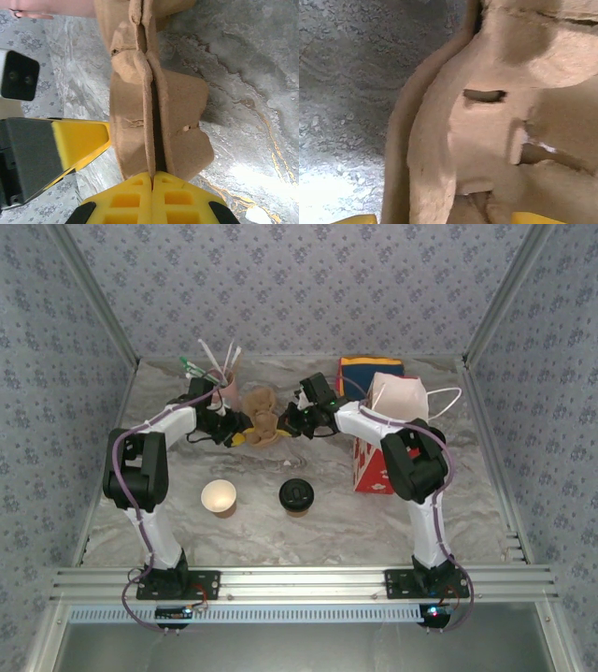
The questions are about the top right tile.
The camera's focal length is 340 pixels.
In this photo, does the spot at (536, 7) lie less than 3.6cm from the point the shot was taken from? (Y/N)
N

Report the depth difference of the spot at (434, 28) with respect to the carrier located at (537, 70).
4.8cm

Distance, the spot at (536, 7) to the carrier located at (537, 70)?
1.7cm

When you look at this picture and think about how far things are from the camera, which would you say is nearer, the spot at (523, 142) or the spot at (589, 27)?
the spot at (589, 27)

